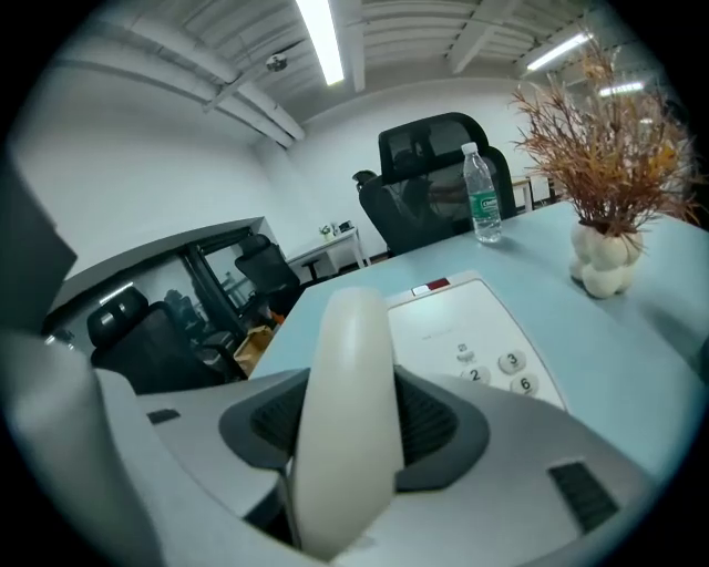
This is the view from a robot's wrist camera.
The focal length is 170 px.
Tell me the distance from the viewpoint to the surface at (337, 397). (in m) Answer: ~0.079 m
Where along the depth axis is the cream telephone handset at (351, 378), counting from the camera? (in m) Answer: ~0.087 m
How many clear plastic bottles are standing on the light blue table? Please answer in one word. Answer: One
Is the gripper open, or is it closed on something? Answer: The gripper is closed around a cream-coloured handset.
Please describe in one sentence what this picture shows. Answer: The picture shows an office with black mesh chairs and a light blue table, on which there are a white telephone with numbered buttons and a white vase of reddish-brown dried foliage.
